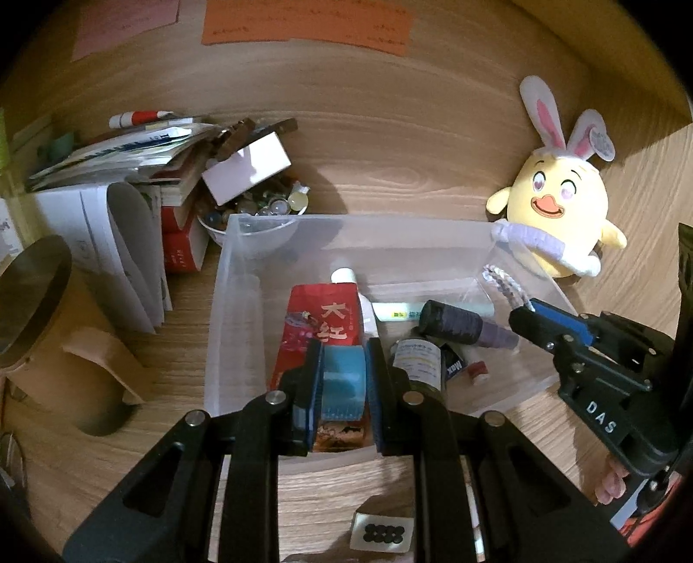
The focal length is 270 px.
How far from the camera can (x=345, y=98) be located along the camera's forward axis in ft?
0.763

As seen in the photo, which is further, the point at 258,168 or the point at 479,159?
the point at 479,159

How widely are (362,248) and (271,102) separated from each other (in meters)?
0.178

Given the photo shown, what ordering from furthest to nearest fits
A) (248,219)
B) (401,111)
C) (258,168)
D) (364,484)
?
(401,111) → (258,168) → (248,219) → (364,484)

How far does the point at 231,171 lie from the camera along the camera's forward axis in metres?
0.193

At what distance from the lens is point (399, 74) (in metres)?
0.219

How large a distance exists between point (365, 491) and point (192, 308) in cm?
19.7

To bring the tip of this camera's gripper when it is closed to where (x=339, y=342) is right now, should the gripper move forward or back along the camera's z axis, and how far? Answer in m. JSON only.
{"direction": "forward", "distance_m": 0.047}

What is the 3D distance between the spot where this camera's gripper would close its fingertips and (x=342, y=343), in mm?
47

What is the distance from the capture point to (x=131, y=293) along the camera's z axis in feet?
0.459

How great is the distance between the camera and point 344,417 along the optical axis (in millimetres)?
113

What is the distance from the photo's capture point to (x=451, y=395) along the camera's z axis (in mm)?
181

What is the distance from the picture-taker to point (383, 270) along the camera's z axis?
0.806 feet

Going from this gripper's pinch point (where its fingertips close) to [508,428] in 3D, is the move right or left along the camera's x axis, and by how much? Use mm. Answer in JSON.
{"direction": "right", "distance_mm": 46}

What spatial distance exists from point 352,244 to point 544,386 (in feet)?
0.569

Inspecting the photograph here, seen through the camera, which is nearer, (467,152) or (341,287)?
(341,287)

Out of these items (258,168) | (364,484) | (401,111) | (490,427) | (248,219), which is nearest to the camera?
(490,427)

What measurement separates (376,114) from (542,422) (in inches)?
13.76

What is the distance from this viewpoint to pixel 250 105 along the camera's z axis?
0.215 m

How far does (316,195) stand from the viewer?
30.8 centimetres

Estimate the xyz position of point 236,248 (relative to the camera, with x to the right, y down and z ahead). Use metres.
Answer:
(-0.074, -0.021, 0.167)

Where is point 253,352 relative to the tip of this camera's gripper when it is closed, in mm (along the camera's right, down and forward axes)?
(-64, 15, 39)

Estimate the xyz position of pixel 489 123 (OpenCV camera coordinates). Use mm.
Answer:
(190, -208, 270)

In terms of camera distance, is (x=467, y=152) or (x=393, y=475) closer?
(x=393, y=475)

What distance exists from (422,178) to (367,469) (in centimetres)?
32.4

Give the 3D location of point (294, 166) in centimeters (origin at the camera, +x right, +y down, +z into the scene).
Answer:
(-5.9, -12.8, 27.7)

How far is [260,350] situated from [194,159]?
16.5 cm
